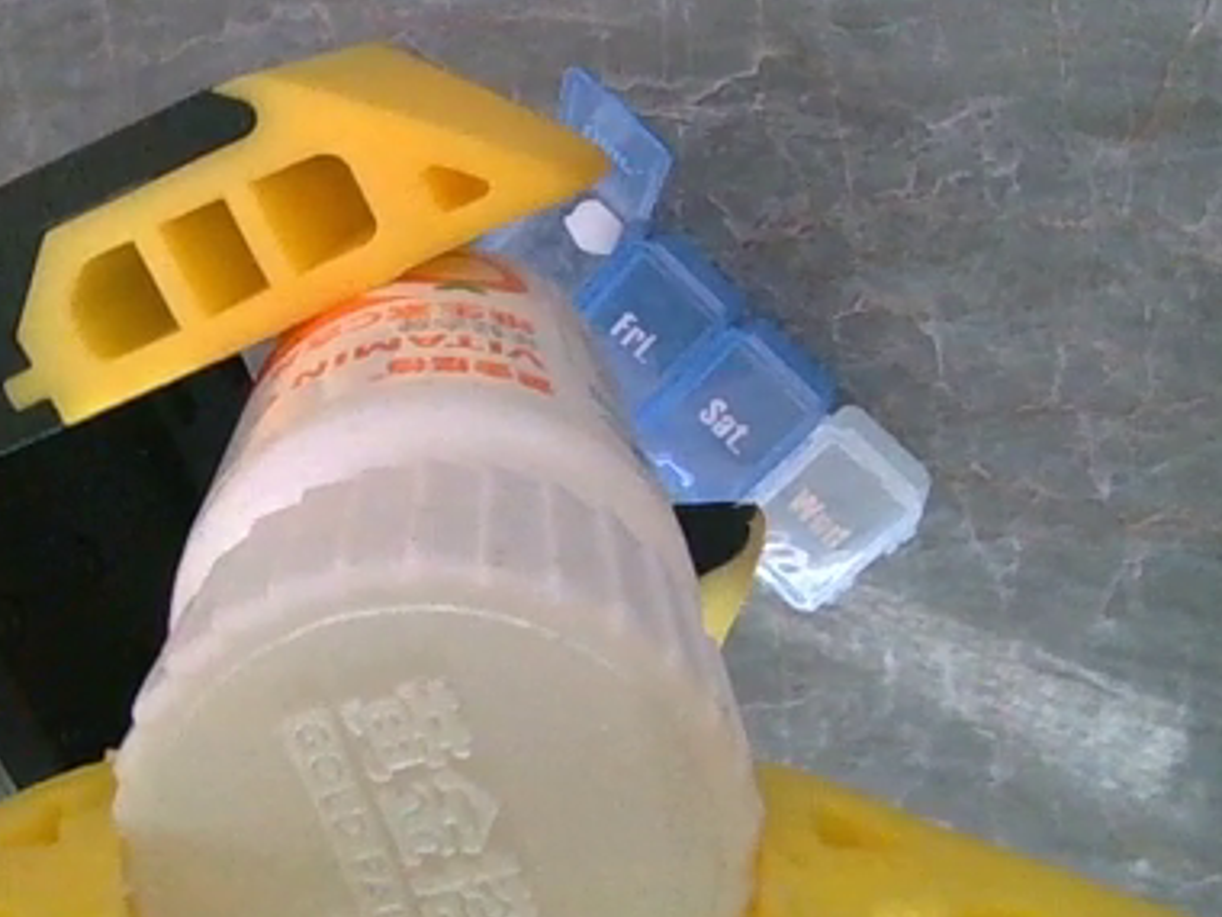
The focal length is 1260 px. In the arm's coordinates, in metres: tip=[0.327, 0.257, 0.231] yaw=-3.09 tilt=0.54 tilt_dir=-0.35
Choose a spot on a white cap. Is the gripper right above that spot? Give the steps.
White cap: pixel (438, 796)
Going straight down, the gripper lands at: (461, 832)
Gap right in the image: about 0.006 m
Gap up in the image: about 0.013 m
Image right, in the arm's axes = (cos(yaw), sin(yaw)) = (cos(-3.09), sin(-3.09)) = (-0.999, -0.052)
Image up, in the arm's axes = (-sin(yaw), cos(yaw)) = (0.052, -0.999)
Move = gap right * image right + gap up * image up = 0.006 * (-0.999, -0.052) + 0.013 * (0.052, -0.999) = (-0.005, -0.013) m
Target = tip + move = (0.327, 0.257) + (-0.005, -0.013) = (0.322, 0.244) m
Distance to move = sqrt((-0.005)^2 + (-0.013)^2) = 0.014 m
Lined up (within 0.02 m)? 0.014 < 0.02, so yes
